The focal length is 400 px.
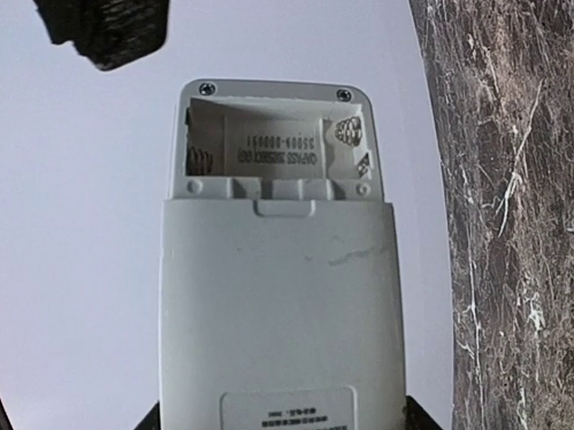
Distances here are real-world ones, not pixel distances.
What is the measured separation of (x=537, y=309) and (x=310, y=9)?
500mm

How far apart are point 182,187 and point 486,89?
0.341m

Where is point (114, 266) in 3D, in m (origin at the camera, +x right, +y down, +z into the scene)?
(-0.289, 0.086, 0.615)

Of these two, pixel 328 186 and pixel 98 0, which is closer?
pixel 98 0

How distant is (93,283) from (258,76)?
0.442 meters

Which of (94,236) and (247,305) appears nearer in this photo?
(247,305)

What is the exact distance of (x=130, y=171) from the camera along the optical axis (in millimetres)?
594

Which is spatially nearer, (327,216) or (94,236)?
(327,216)

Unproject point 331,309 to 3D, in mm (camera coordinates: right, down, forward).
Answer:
(9, 20, 81)

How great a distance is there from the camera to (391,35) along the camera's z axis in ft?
1.742

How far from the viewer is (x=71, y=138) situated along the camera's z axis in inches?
23.55

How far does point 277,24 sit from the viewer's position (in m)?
0.548

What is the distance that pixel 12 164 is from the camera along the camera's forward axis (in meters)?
0.615

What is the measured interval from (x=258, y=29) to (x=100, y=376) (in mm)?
669

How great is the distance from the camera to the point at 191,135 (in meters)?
0.093

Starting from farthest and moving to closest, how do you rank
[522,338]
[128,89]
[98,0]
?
[128,89] → [522,338] → [98,0]

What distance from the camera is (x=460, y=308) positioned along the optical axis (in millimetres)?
497

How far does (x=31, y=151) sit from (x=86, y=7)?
27.44 inches

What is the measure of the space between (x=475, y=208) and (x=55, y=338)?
0.740 m

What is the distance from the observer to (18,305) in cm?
64.8

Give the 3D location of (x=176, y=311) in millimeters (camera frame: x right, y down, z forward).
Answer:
(-23, 20, 77)

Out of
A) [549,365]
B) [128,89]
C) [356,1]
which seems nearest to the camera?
[549,365]

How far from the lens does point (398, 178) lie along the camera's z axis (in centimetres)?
55.5
